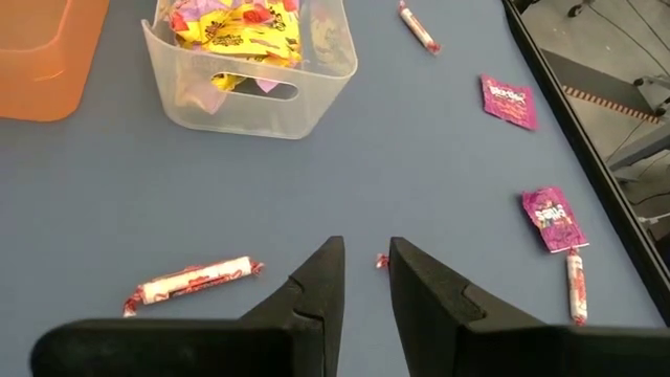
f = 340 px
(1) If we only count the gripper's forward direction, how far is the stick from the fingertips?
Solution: 7.6cm
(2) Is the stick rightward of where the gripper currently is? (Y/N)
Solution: N
